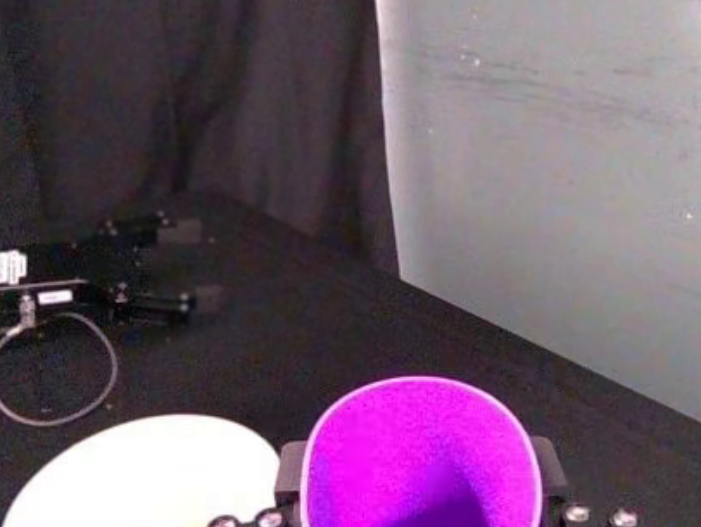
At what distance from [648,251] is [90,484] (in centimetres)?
66.4

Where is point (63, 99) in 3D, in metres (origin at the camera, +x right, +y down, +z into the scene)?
(-0.366, -0.210, 0.863)

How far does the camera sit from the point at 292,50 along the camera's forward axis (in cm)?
99.1

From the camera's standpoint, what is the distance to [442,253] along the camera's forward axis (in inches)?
42.73

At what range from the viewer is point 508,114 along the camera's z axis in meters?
0.895

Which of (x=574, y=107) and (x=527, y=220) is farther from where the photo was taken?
(x=527, y=220)

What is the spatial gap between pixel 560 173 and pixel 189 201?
1.669 feet

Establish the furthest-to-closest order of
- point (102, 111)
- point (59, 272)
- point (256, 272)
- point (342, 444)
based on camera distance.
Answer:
point (102, 111) → point (256, 272) → point (59, 272) → point (342, 444)

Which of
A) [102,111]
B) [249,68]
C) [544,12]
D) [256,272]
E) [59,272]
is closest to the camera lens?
[59,272]

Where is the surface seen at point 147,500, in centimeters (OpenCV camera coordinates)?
(-11.6, 13.5, 40.1)

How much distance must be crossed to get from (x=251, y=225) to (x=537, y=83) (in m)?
0.407

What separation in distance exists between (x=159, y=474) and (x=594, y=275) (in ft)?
2.107

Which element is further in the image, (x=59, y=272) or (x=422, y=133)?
(x=422, y=133)

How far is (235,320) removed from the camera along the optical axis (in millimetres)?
655

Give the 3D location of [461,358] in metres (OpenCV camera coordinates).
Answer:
(0.094, 0.079, 0.576)

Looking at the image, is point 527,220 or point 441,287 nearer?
point 527,220

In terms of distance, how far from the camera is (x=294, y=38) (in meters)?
0.984

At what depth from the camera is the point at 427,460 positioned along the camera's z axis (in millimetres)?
171

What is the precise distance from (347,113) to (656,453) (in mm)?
673

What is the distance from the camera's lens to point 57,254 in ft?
1.607

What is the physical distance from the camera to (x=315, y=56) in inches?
39.02

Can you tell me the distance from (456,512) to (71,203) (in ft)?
2.849

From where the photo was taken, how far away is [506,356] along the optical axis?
0.574m
